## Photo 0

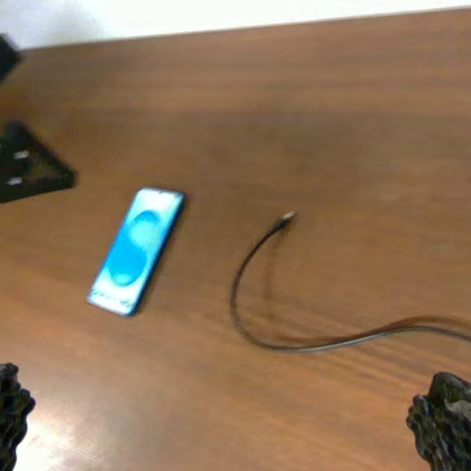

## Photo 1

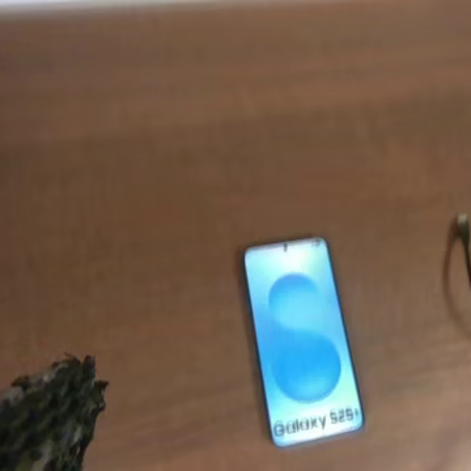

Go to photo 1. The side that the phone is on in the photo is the right.
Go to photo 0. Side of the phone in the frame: left.
